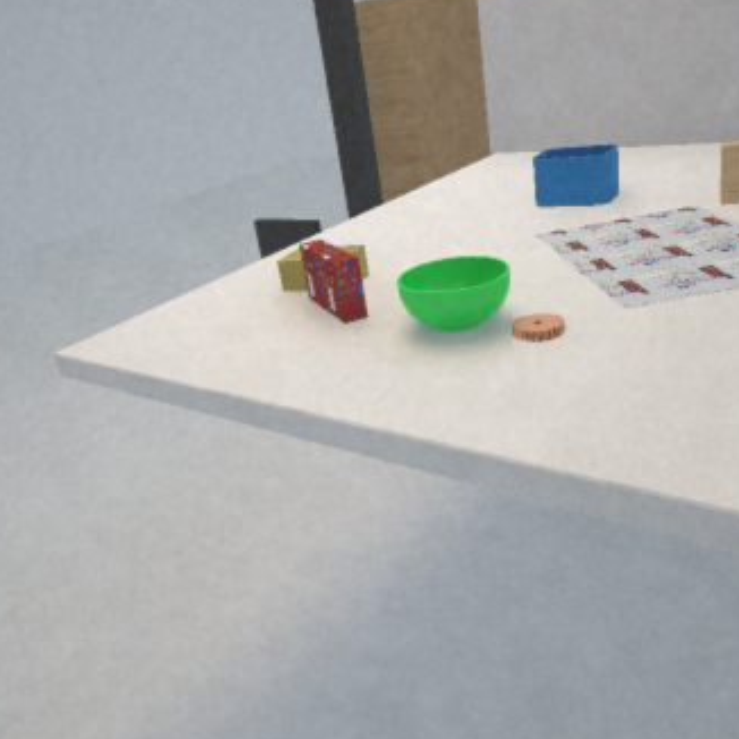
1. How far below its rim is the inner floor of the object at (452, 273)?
48 mm
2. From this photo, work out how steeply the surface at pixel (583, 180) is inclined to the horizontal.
90 degrees
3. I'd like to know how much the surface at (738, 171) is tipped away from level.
90 degrees
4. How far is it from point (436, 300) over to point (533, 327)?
90 mm
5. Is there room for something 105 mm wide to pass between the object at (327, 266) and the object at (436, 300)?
No
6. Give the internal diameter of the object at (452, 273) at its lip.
102 mm
